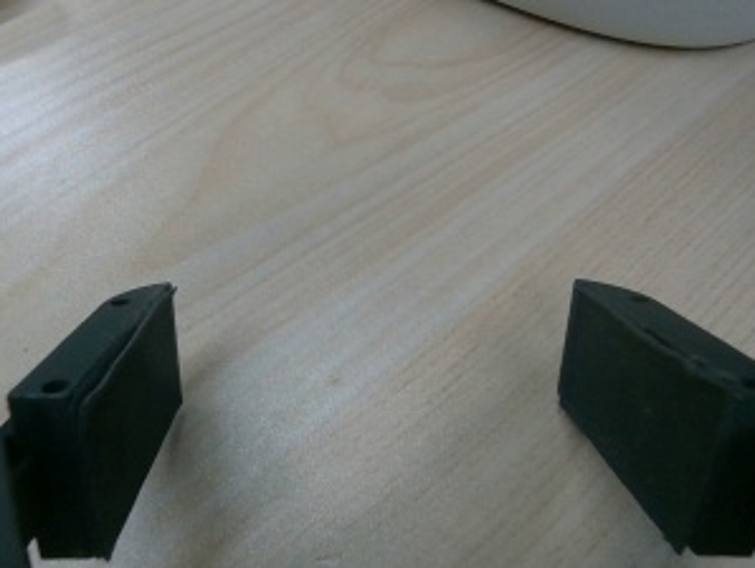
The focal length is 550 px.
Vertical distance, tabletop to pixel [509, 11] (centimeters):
0.0
